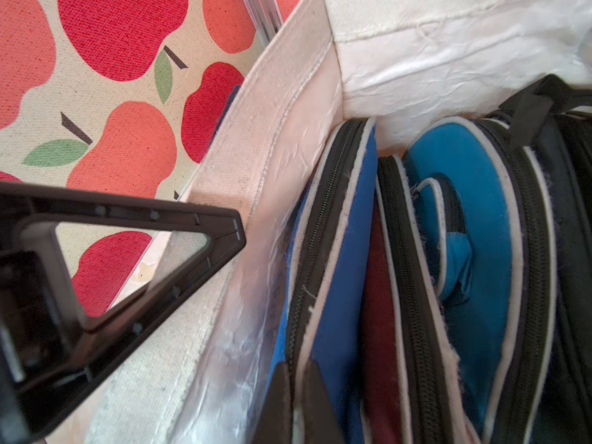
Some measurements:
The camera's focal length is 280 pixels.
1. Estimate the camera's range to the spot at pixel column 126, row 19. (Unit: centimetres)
36
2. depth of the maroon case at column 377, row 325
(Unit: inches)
5
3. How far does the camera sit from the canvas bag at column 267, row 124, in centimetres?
14
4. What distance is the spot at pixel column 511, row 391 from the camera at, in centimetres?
11
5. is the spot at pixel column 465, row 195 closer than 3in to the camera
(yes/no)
No.
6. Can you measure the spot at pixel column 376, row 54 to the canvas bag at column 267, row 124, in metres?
0.08
